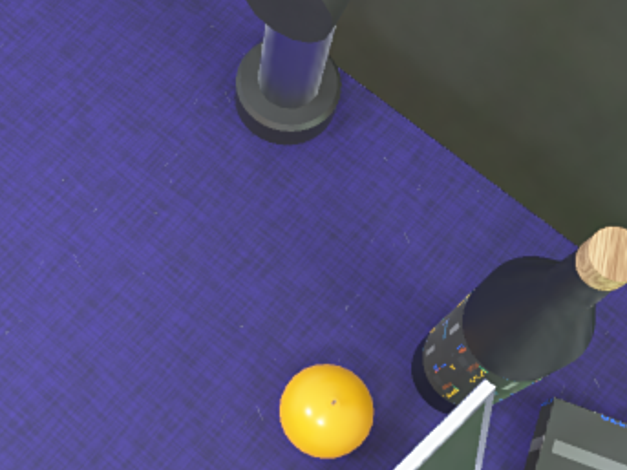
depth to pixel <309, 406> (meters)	0.684
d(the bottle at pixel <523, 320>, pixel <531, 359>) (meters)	0.031
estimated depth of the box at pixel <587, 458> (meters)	0.735
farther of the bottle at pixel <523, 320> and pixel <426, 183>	pixel <426, 183>
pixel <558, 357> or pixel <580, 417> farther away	pixel <580, 417>
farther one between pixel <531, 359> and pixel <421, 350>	pixel <421, 350>
